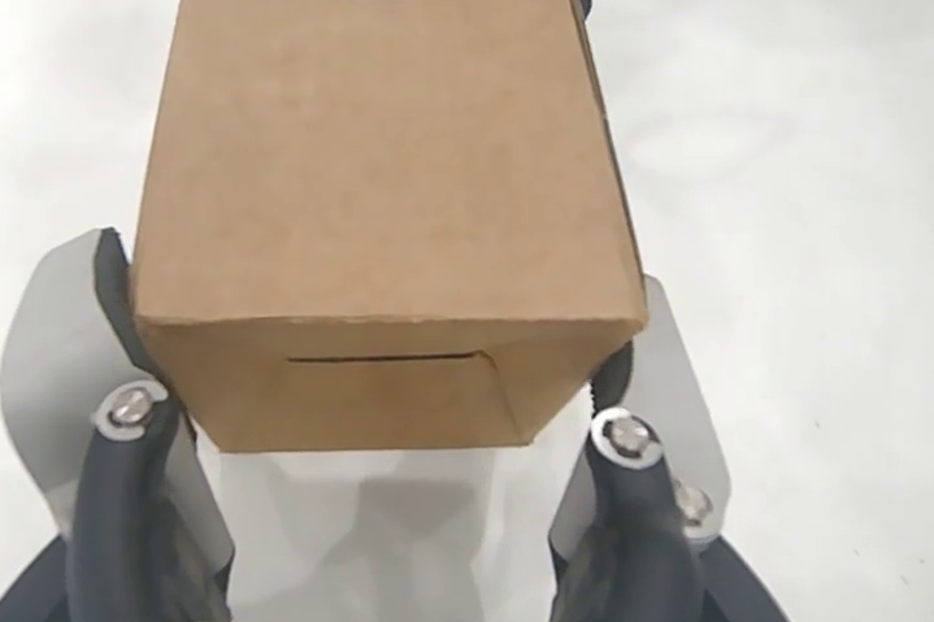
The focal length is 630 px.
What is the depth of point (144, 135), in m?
0.209
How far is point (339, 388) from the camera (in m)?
0.110
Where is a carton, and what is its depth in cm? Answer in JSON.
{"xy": [386, 179], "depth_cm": 9.9}
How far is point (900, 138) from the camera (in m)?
0.226
